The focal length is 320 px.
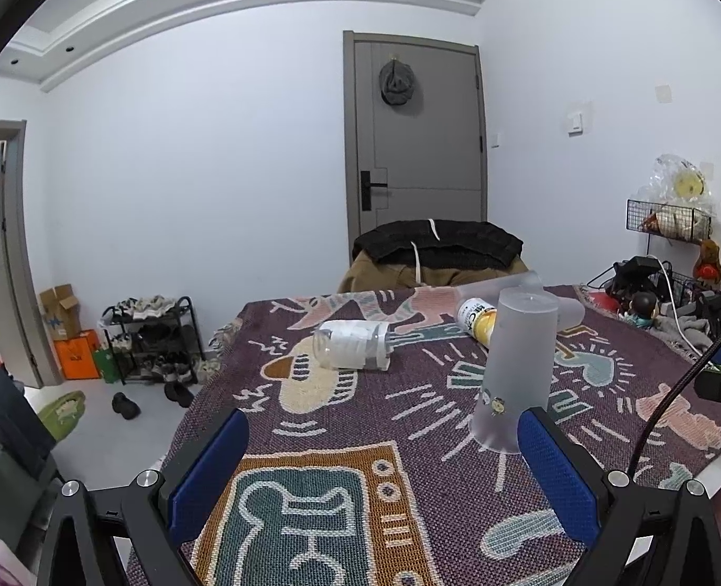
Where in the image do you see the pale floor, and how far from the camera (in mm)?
(116,437), 1226 mm

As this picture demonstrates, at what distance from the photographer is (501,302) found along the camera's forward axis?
0.26 meters

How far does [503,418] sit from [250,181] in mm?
1825

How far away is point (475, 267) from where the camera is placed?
34.55 inches

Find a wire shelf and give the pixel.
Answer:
(666, 220)

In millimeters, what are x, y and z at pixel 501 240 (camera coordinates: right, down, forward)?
(400, -154, 855)

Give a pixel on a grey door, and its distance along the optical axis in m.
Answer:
(415, 133), 1.755 m

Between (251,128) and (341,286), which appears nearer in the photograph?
(341,286)

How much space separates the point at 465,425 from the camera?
318mm

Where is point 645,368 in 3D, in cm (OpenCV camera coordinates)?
(45.4, 11.2, 35.4)

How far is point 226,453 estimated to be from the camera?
87 mm

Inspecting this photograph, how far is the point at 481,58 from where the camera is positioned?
160.7cm

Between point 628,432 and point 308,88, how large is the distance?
202.2 centimetres

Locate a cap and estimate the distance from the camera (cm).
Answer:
(395, 84), 156.1 cm

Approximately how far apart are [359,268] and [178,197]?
1.44 meters

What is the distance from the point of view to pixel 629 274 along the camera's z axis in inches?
22.92

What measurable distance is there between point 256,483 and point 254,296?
5.800ft

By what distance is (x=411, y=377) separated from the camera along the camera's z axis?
1.398ft

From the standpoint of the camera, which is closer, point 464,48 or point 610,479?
point 610,479

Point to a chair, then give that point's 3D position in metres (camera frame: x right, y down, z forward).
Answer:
[433, 260], at (0.210, -0.096, 0.914)

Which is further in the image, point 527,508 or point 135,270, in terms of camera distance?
point 135,270

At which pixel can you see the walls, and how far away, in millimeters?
(195, 159), 1630 millimeters

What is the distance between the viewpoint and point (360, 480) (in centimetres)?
25.5
